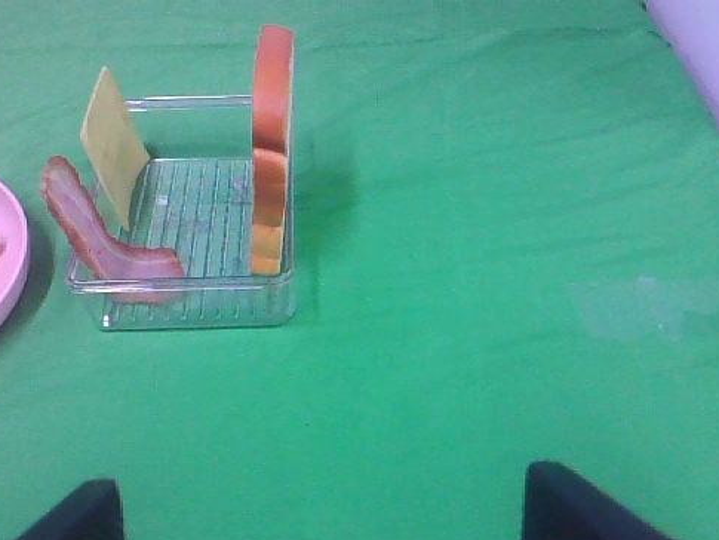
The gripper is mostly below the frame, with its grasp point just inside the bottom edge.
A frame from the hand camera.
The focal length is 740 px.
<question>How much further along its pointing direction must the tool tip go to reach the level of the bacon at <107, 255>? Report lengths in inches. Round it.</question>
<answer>14</answer>
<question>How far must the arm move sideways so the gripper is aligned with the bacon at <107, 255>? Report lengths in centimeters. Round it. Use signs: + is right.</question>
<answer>-12</answer>
